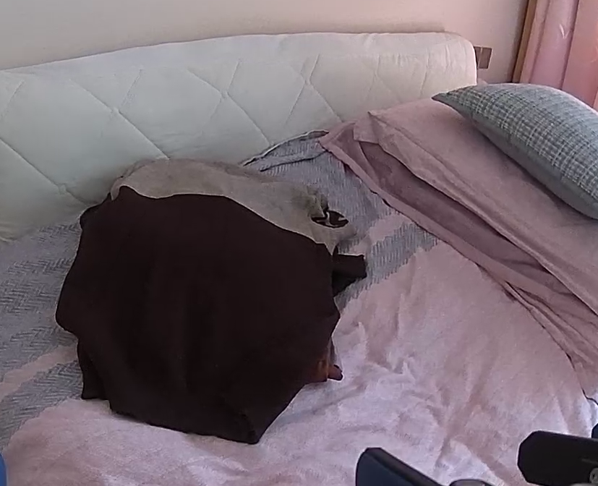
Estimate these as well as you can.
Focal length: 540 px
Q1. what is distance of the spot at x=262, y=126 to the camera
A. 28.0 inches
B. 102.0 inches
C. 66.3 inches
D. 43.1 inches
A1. D

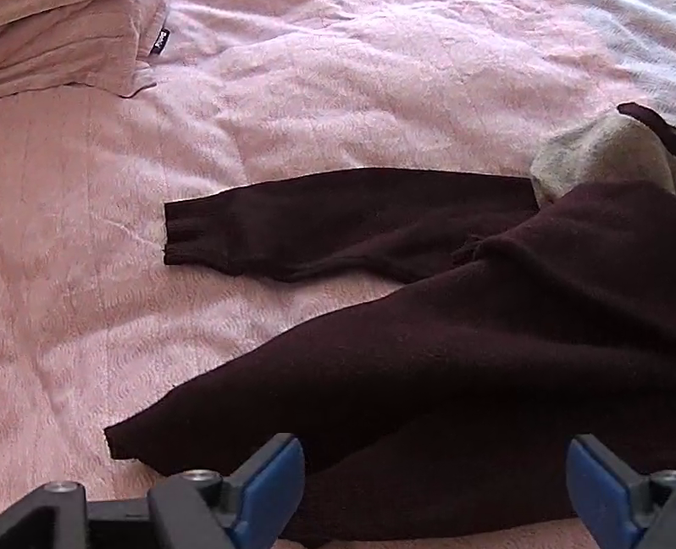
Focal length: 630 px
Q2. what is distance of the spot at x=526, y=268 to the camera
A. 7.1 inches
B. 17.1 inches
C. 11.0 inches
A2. B

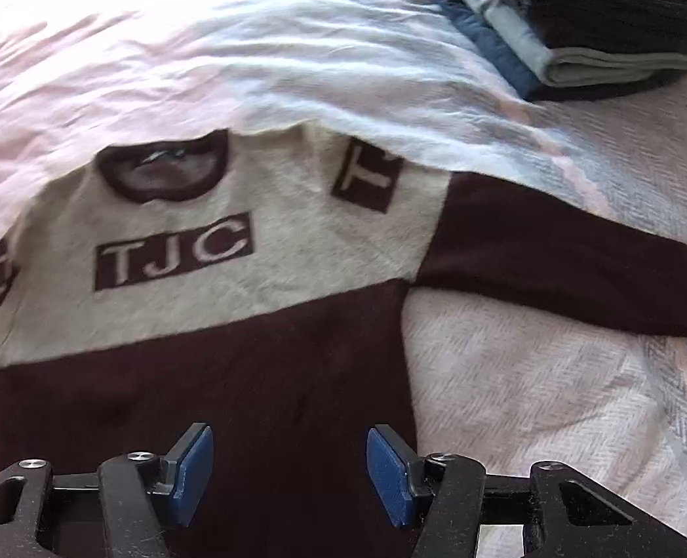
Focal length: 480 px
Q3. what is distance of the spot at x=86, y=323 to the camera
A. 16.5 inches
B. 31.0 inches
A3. A

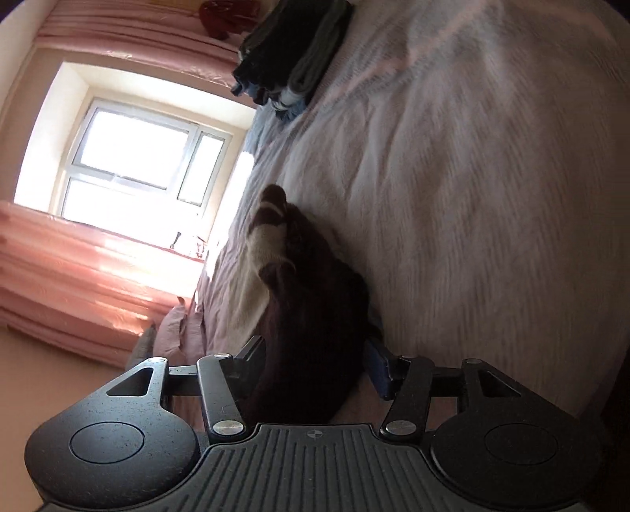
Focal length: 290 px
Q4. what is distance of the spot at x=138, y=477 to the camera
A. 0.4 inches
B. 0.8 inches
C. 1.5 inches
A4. C

